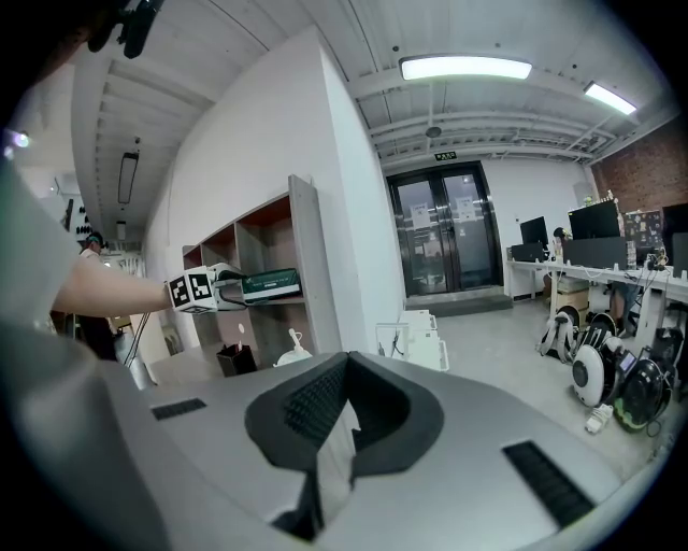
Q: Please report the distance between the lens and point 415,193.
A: 276 cm
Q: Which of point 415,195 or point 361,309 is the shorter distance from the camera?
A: point 361,309
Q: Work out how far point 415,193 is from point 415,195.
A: 4 cm
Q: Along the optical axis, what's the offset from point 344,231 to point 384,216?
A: 80 cm
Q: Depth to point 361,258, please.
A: 53 cm
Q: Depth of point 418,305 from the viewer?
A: 274 cm
